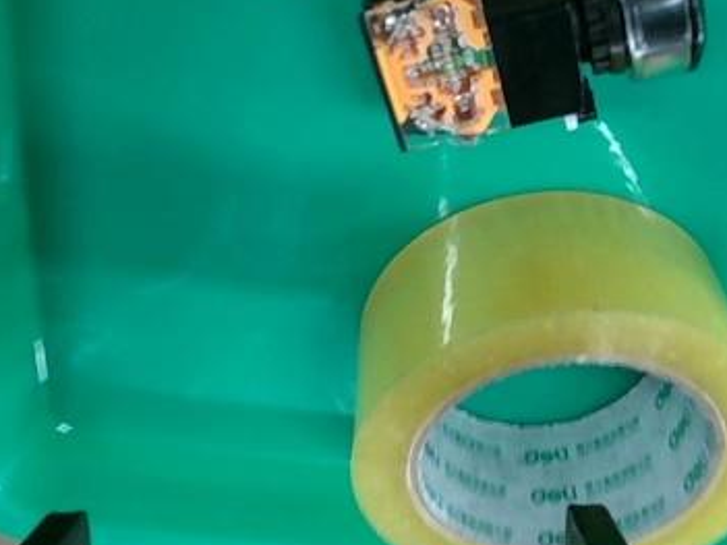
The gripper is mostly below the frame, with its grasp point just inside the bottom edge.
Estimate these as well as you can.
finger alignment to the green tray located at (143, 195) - left: 54 mm / up: 64 mm
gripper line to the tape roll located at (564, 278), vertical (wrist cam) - up: 46 mm
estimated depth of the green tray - 214 mm
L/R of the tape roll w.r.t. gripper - right
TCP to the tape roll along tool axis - 30 mm
